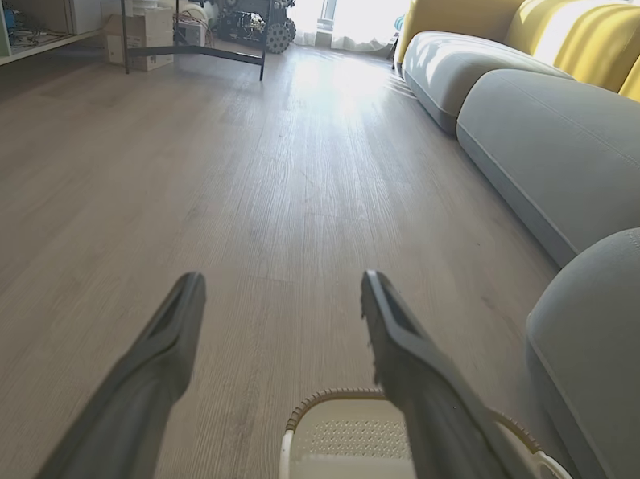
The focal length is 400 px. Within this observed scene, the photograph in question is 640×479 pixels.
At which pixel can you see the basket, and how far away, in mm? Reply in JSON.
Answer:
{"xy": [336, 437], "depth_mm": 481}

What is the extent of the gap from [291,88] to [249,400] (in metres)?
1.991

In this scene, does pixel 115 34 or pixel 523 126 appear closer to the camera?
pixel 523 126

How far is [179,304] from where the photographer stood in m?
0.091

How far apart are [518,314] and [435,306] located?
0.196m

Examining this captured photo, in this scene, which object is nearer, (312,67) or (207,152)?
(207,152)

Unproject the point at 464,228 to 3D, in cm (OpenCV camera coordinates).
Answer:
(42.3, -3.3, 119.3)

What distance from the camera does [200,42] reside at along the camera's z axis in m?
2.541

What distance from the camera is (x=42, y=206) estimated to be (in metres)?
0.924

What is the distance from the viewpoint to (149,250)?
0.862 metres

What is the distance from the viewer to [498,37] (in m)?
2.617

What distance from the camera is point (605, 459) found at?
497 millimetres

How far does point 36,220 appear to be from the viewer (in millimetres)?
878

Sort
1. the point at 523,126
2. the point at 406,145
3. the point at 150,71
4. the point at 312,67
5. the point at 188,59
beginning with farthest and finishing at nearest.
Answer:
the point at 312,67
the point at 188,59
the point at 150,71
the point at 406,145
the point at 523,126

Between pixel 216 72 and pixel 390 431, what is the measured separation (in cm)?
226.8

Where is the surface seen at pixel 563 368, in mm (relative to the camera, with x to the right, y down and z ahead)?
(353, 189, 590)

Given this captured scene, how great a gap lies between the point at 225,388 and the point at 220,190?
2.172ft

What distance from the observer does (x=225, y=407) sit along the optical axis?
59.1 cm
